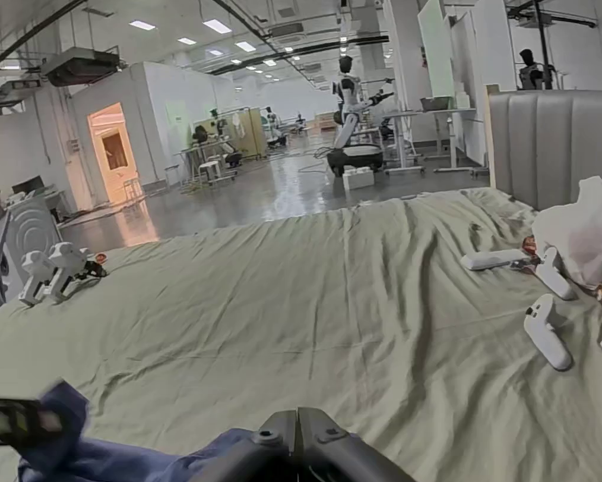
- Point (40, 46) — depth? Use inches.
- 204.0 inches
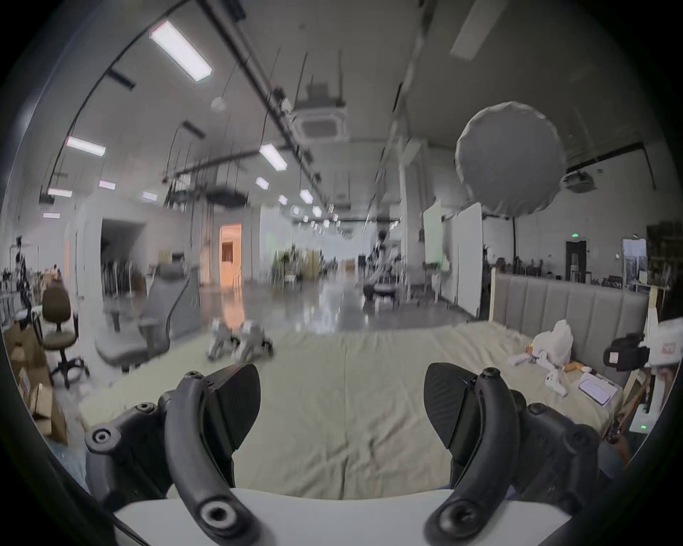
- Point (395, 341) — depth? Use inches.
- 41.8 inches
